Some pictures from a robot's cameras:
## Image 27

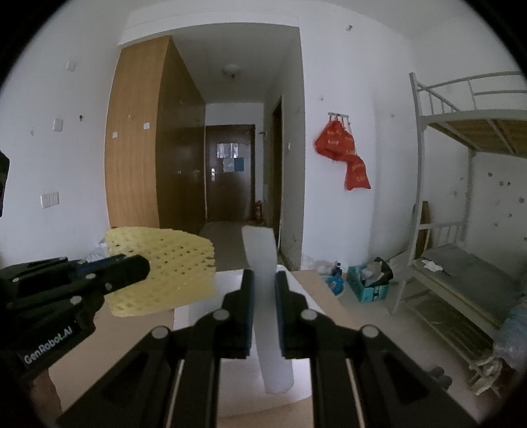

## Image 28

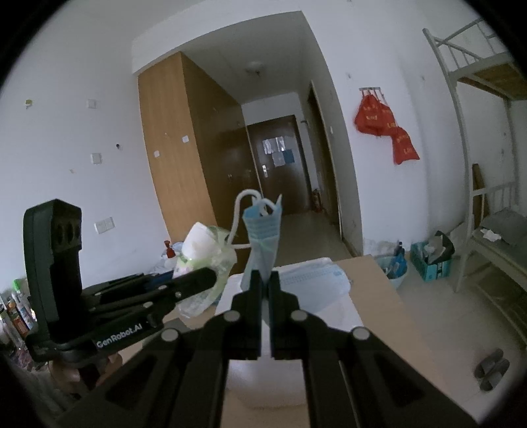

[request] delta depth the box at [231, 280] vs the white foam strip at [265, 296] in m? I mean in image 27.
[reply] approx. 0.17 m
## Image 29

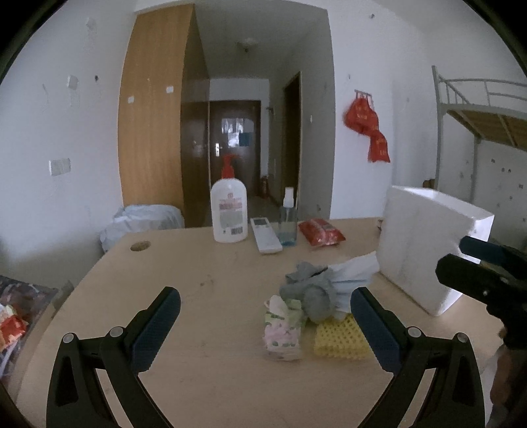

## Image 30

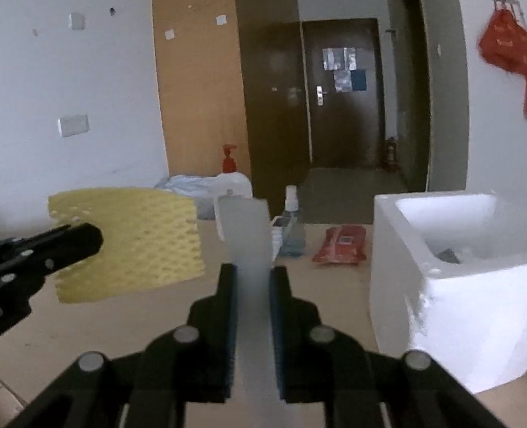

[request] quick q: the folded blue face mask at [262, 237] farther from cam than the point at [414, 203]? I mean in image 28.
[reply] no
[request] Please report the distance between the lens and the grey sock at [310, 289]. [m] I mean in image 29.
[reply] approx. 0.24 m
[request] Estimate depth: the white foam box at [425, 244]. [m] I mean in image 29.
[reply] approx. 0.23 m
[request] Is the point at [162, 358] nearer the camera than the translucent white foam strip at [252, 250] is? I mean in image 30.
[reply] yes
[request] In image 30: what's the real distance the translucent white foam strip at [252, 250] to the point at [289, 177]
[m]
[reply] approx. 2.77 m
